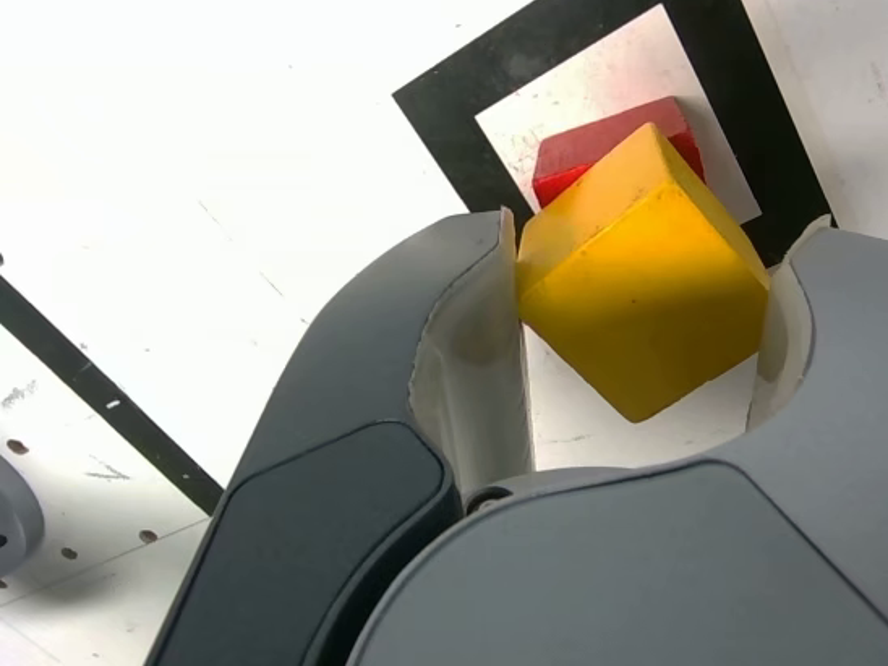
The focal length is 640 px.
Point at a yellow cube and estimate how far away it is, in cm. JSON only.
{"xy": [655, 277], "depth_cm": 11.4}
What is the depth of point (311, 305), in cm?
22.6
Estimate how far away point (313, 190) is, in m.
0.205
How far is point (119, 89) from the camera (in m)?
0.197
